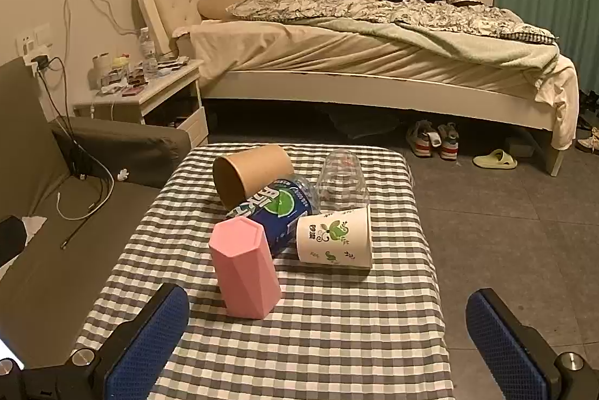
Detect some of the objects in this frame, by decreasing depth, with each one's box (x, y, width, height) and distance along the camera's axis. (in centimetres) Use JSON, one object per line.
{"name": "sneaker", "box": [407, 120, 34, 38], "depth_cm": 154.8}
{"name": "sneaker", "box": [437, 122, 22, 39], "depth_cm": 152.1}
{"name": "green slipper", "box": [473, 149, 44, 20], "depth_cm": 151.8}
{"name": "white nightstand", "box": [72, 60, 136, 87], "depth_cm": 132.2}
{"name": "brown paper cup", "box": [213, 144, 81, 66], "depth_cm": 46.2}
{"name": "clear plastic cup", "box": [317, 150, 53, 62], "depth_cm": 45.6}
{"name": "blue plastic bottle", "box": [227, 176, 92, 80], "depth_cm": 37.4}
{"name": "white paper cup", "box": [296, 207, 76, 60], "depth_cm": 34.6}
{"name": "pink hexagonal vase", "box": [209, 217, 73, 102], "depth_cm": 29.5}

